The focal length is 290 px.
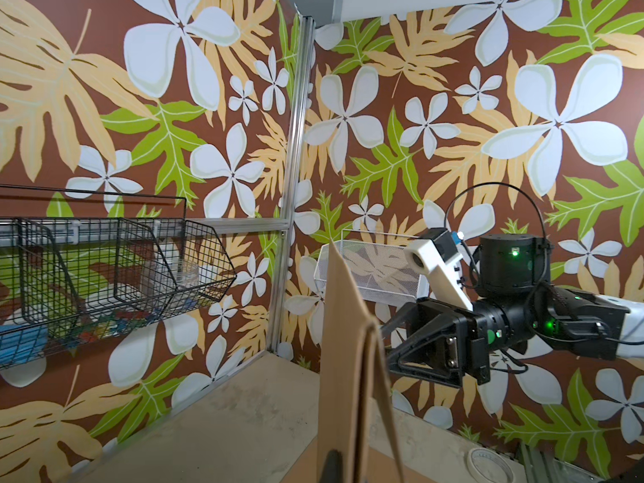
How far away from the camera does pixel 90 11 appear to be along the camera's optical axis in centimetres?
41.6

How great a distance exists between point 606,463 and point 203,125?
1070 millimetres

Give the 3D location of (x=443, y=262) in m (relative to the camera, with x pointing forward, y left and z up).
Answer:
(0.302, -0.134, -0.022)

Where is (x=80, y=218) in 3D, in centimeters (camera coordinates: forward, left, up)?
(43.0, 33.3, 3.0)

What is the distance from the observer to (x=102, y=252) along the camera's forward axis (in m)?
0.484

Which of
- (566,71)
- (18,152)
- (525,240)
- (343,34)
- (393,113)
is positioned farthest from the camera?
(343,34)

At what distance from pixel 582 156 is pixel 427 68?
1.259 feet

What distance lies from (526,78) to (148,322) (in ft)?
2.681

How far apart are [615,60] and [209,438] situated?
3.406 feet

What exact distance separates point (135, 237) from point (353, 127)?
56.1 centimetres

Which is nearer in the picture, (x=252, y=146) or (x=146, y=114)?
(x=146, y=114)

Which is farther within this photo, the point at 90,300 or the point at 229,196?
the point at 229,196

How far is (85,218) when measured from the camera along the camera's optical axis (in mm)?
436

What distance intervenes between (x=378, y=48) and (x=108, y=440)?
38.74 inches

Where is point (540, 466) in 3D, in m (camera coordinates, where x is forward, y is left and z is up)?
(0.576, -0.475, -0.458)

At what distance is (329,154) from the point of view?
2.709 ft

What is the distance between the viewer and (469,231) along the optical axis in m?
0.647

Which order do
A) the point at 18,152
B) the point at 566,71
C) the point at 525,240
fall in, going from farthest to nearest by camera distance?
1. the point at 566,71
2. the point at 18,152
3. the point at 525,240

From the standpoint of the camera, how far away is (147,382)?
60.6cm

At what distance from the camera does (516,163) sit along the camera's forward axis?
590 millimetres

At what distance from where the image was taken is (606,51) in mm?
503

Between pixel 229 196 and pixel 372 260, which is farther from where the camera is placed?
pixel 372 260

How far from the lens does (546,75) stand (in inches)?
21.71
